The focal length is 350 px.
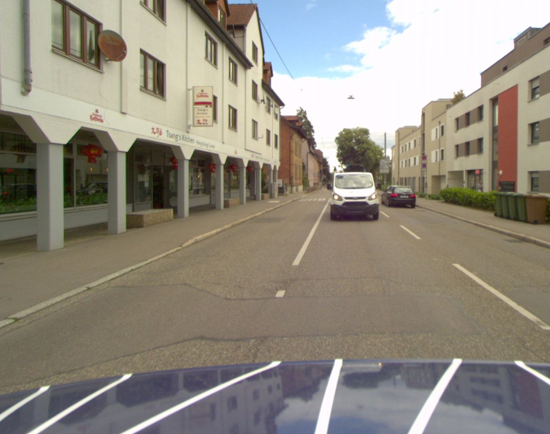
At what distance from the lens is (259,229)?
13.3m

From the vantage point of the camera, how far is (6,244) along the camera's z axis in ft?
35.9

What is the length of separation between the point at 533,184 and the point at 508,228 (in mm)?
12141

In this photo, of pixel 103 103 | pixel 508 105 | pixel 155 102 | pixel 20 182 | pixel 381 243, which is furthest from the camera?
pixel 508 105

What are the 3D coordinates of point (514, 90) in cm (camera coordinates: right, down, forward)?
(1655, -866, 2103)

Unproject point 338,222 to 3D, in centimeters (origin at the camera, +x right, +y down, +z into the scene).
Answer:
(269, 20, 1421)

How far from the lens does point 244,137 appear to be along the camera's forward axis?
75.3ft

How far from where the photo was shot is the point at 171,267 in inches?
314

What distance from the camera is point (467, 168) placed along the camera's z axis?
30.0 meters

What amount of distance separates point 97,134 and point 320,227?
7.41 meters

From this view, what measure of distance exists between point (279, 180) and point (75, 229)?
27567 millimetres

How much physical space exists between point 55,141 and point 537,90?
2451cm

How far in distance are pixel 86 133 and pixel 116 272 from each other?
4241 millimetres

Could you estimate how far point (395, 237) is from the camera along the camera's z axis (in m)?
10.1

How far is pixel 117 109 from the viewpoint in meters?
10.9

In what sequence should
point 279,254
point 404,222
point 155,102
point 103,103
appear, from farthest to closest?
point 404,222, point 155,102, point 103,103, point 279,254

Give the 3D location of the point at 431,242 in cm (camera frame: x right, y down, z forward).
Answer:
(445, 72, 940)

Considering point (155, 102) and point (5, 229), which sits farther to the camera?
point (155, 102)

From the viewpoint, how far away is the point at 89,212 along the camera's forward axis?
13847 mm

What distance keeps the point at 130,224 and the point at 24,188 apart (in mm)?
5493

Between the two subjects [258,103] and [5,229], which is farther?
[258,103]

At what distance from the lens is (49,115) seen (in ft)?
28.5
